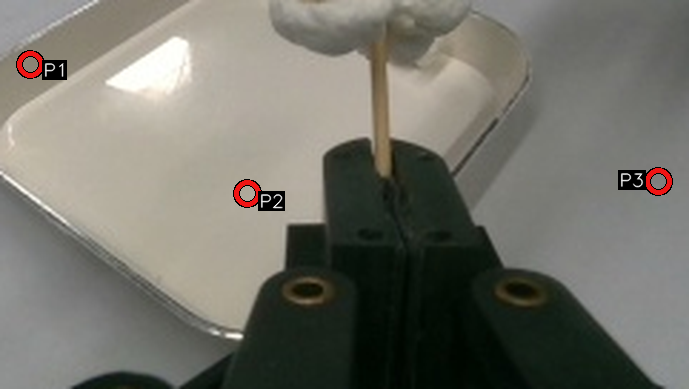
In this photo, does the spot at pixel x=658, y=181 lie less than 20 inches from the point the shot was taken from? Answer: Yes
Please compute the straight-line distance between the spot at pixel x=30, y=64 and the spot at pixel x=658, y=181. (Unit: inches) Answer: 8.4 inches
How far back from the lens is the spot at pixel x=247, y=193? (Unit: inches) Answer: 7.5 inches
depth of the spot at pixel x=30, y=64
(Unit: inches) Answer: 8.2 inches
